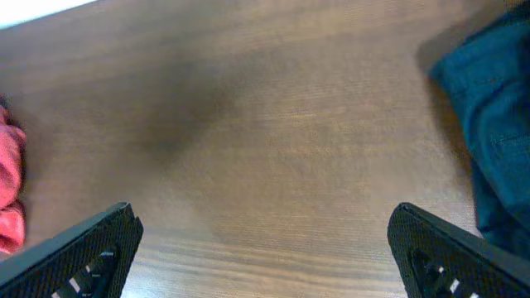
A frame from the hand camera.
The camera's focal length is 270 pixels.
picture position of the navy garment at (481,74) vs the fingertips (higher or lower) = higher
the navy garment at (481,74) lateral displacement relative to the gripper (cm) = right: 18
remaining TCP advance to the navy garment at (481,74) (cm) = 16
